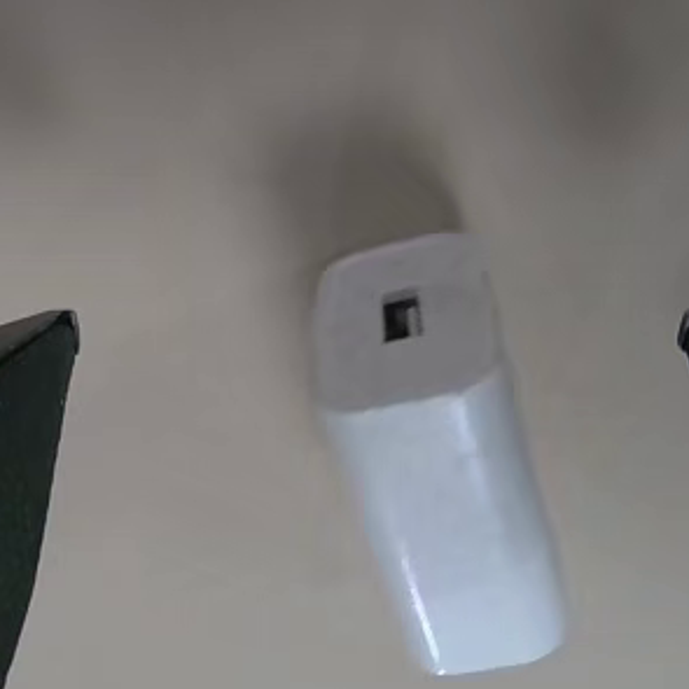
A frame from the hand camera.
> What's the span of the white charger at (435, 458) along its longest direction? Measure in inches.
2.2 in.
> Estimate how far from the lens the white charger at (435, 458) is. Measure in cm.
10.2 cm.
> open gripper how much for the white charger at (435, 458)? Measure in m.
0.020 m.
